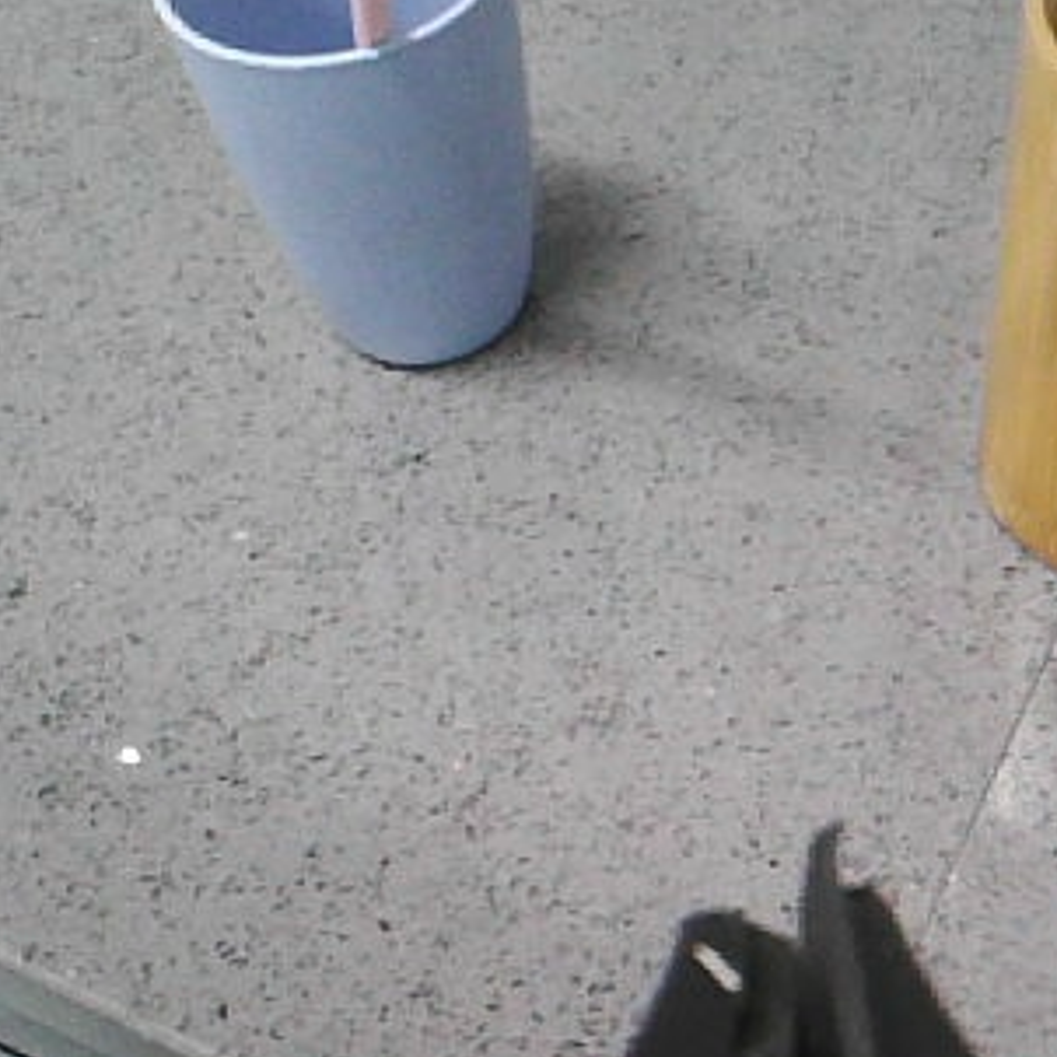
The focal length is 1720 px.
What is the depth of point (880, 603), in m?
0.401
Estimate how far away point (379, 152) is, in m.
0.382
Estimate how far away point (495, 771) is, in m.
0.378
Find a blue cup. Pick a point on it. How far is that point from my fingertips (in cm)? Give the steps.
Where the fingertips would meet: at (803, 1037), depth: about 11.7 cm
Blue cup: at (386, 159), depth: about 38.4 cm
Forward = object depth - fingertip depth = 38.4 - 11.7 = 26.7 cm
Right of the fingertips: about -8.6 cm
Down from the fingertips: about -12.2 cm
Straight-line distance = sqrt(forward^2 + right^2 + down^2) = sqrt(26.7^2 + (-8.6)^2 + (-12.2)^2) = 30.6 cm
